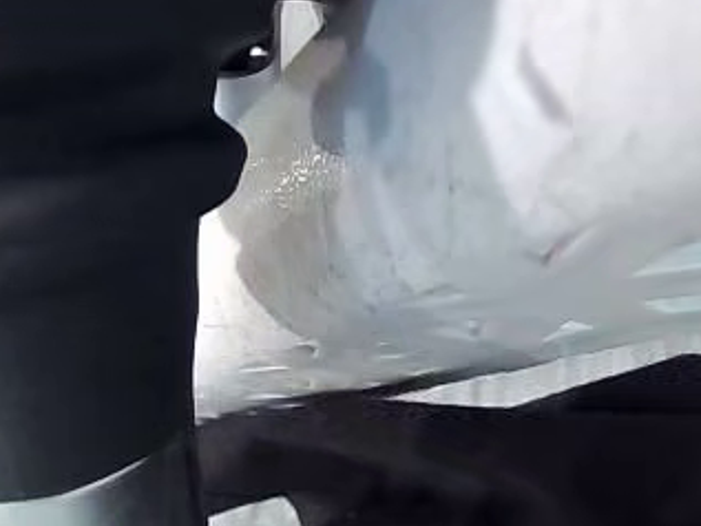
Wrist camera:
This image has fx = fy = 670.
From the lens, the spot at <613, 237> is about seven centimetres away.
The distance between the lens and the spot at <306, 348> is ten centimetres.
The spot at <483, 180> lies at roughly seven centimetres from the camera.
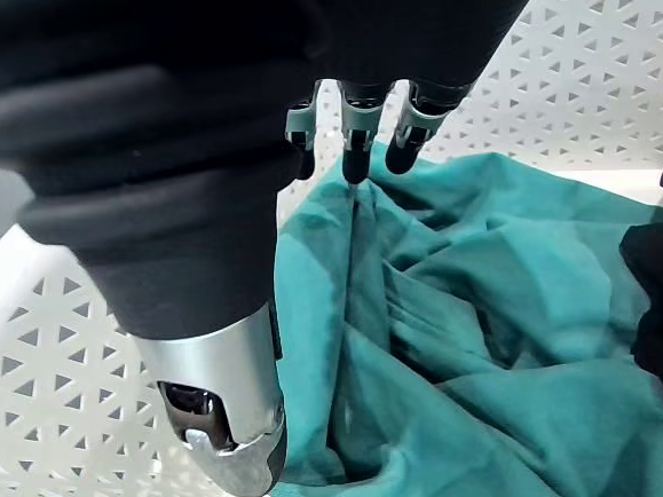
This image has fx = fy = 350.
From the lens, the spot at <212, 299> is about six centimetres away.
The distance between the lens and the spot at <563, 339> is sixteen centimetres.
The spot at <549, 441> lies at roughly thirteen centimetres from the camera.
